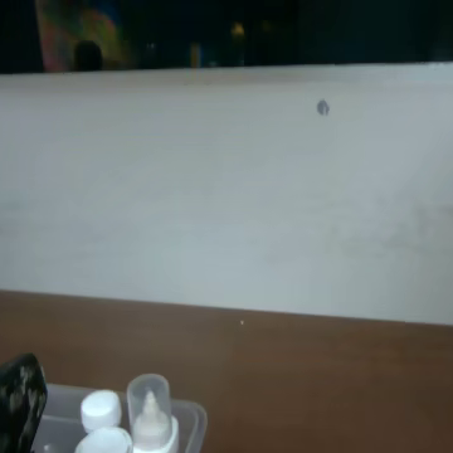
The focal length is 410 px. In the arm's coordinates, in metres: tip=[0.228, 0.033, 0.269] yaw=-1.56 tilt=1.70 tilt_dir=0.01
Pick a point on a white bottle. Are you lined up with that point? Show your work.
White bottle: at (156, 428)
Spot straight below the gripper: below the picture
Error right in the picture ≈ -0.063 m
Error up in the picture ≈ 0.160 m
Picture right, in the arm's axes = (cos(yaw), sin(yaw)) = (cos(-1.56), sin(-1.56)) = (0.011, -1.000)
Picture up, in the arm's axes = (-sin(yaw), cos(yaw)) = (1.000, 0.011)
Move = error right × picture right + error up × picture up = -0.063 × (0.011, -1.000) + 0.160 × (1.000, 0.011) = (0.159, 0.065) m
Target = tip + move = (0.228, 0.033) + (0.159, 0.065) = (0.387, 0.098) m
Length of the move = √(0.159² + 0.065²) = 0.172 m
Lined up (within 0.02 m)? 0.172 ≥ 0.02, so no
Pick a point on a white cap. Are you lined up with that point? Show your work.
White cap: at (100, 403)
Spot straight below the gripper: below the picture
Error right in the picture ≈ -0.114 m
Error up in the picture ≈ 0.187 m
Picture right, in the arm's axes = (cos(yaw), sin(yaw)) = (cos(-1.56), sin(-1.56)) = (0.011, -1.000)
Picture up, in the arm's axes = (-sin(yaw), cos(yaw)) = (1.000, 0.011)
Move = error right × picture right + error up × picture up = -0.114 × (0.011, -1.000) + 0.187 × (1.000, 0.011) = (0.186, 0.116) m
Target = tip + move = (0.228, 0.033) + (0.186, 0.116) = (0.414, 0.149) m
Length of the move = √(0.186² + 0.116²) = 0.219 m
Lined up (within 0.02 m)? 0.219 ≥ 0.02, so no
